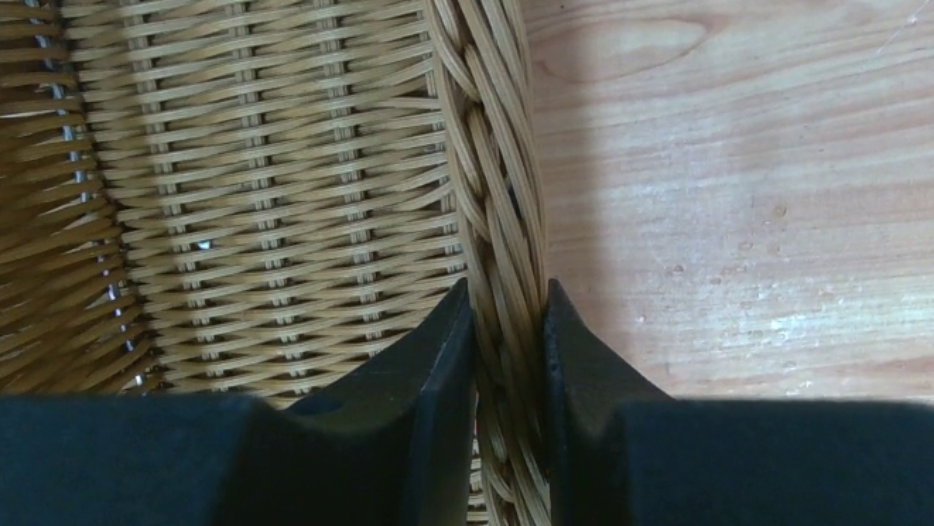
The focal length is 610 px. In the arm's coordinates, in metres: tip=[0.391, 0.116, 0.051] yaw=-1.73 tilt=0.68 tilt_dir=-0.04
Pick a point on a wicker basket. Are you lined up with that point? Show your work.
Wicker basket: pixel (239, 168)
Spot straight below the gripper: (511, 293)
Offset right in the picture ≈ -0.079 m
Offset up in the picture ≈ 0.028 m
Picture right, in the arm's axes = (cos(yaw), sin(yaw)) = (cos(-1.73), sin(-1.73)) = (-0.159, -0.987)
Picture up, in the arm's axes = (-sin(yaw), cos(yaw)) = (0.987, -0.159)
Move = offset right × picture right + offset up × picture up = -0.079 × (-0.159, -0.987) + 0.028 × (0.987, -0.159) = (0.040, 0.074) m
Goal = tip + move = (0.391, 0.116) + (0.040, 0.074) = (0.431, 0.190) m
Length of the move = √(0.040² + 0.074²) = 0.084 m
Lined up (within 0.02 m)? 0.084 ≥ 0.02, so no
